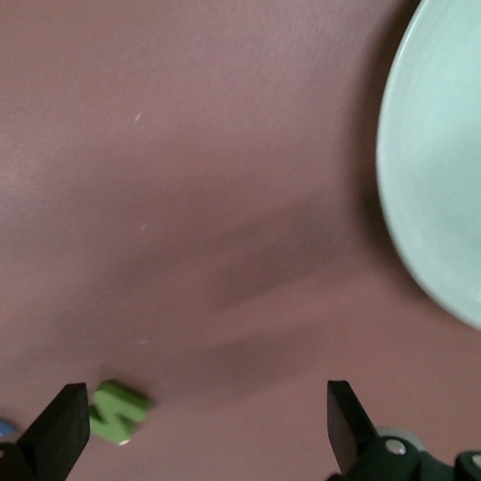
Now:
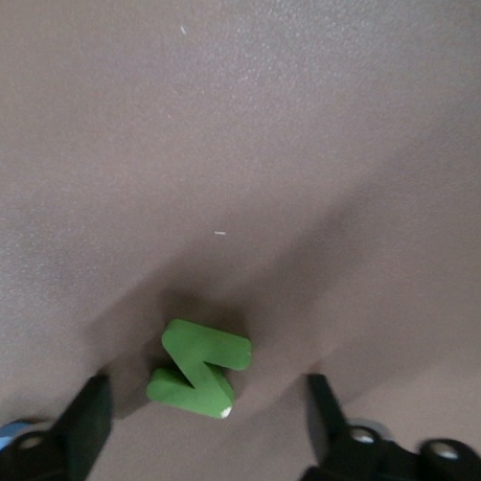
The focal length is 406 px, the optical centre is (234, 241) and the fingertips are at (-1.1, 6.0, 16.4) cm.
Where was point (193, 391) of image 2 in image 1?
[107, 428]
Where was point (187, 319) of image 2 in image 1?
[114, 382]
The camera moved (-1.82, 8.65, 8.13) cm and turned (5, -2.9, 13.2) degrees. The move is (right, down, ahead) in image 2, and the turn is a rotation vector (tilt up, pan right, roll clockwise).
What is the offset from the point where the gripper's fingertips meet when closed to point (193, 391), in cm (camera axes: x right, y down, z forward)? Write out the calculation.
In image 1: (107, 428)
Lens distortion: small
Without the rotation = (107, 428) rotated by (-5, 2.9, -13.2) degrees = (175, 493)
Shift in y = 493 − 391 = 102 px
Pixels from centre = 493 − 241 = 252 px
Depth = (focal length × move down − pixels from centre × move ahead) ÷ shift = (406 × 8.65 − 252 × 8.13) ÷ 102 = (3511.9 − 2048.76) ÷ 102 = 1463.14 ÷ 102 = 14.3 cm
Right of the camera = (x − centre x) × depth ÷ focal length = (193 − 234) × 14.3 ÷ 406 = -1.4 cm
Down from the camera = (y − centre y) × depth ÷ focal length = (391 − 241) × 14.3 ÷ 406 = 5.3 cm
From the fingertips = (right, down, depth) − fingertips = (-1.4, 5.3, 14.3) − (-1.1, 6.0, 16.4) = (-0.3, -0.7, -2.1) cm
Between the fingers? yes
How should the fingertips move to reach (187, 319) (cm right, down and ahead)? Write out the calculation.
In image 1: (114, 382)
Lens distortion: small
Without the rotation = (114, 382) rotated by (-5, 2.9, -13.2) degrees = (172, 443)
Shift in y = 443 − 319 = 124 px
Pixels from centre = 443 − 241 = 202 px
Depth = (focal length × move down − pixels from centre × move ahead) ÷ shift = (406 × 8.65 − 202 × 8.13) ÷ 124 = (3511.9 − 1642.26) ÷ 124 = 1869.64 ÷ 124 = 15.1 cm
Right of the camera = (x − centre x) × depth ÷ focal length = (187 − 234) × 15.1 ÷ 406 = -1.7 cm
Down from the camera = (y − centre y) × depth ÷ focal length = (319 − 241) × 15.1 ÷ 406 = 2.9 cm
From the fingertips = (right, down, depth) − fingertips = (-1.7, 2.9, 15.1) − (-1.1, 6.0, 16.4) = (-0.6, -3.1, -1.3) cm
Between the fingers? no
